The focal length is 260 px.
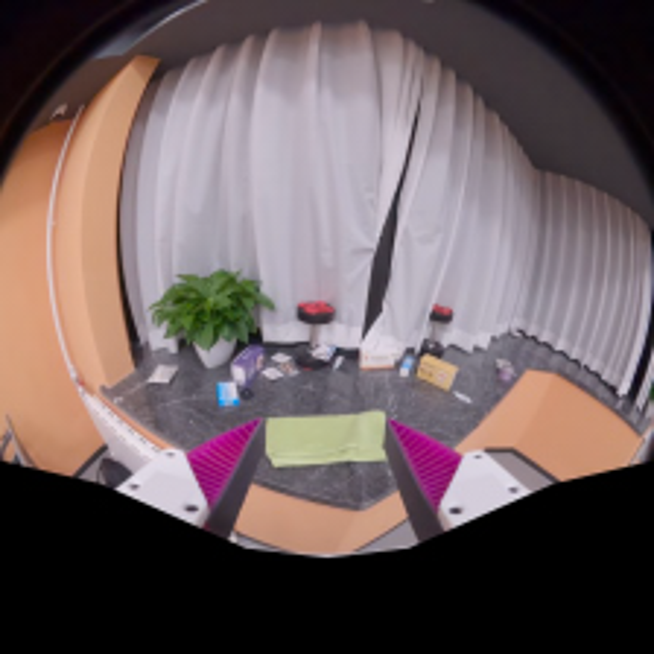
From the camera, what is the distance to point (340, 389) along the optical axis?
0.995m

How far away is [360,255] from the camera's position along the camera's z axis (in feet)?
3.240

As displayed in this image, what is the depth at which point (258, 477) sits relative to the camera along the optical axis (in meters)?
0.574

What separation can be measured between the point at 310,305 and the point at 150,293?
0.731 meters

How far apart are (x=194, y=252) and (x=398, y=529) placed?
3.972 feet

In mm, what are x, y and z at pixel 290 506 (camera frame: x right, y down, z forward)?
(-91, 448, 512)

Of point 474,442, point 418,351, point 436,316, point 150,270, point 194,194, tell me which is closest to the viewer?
point 474,442

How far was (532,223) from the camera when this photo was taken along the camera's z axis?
1320 mm

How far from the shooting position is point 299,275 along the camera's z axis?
3.462 feet

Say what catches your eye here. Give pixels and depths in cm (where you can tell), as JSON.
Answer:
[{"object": "orange panel", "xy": [59, 249]}, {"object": "dark grey bench", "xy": [351, 483], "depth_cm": 59.2}]

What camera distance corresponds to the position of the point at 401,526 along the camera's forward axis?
1.501 feet

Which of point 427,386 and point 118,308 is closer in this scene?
point 118,308

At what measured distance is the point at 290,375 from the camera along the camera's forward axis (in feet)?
3.463

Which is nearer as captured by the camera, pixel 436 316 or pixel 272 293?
pixel 272 293

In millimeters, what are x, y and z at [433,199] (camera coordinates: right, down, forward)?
(440, -522, 900)

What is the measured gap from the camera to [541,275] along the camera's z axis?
1533mm

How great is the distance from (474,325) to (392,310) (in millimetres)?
585

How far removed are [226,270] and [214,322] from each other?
310mm
